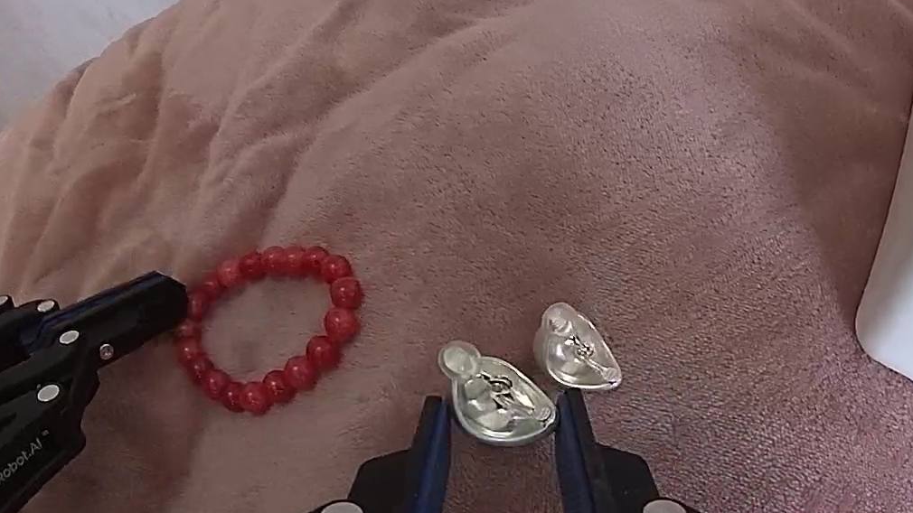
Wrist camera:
How far back from the lens is the silver pendant at pixel [497, 403] in inches? Just the number.
Answer:
4.9
How far should the jaws open to grab the silver pendant at pixel [497, 403] in inches? Just the number.
Answer:
0.7
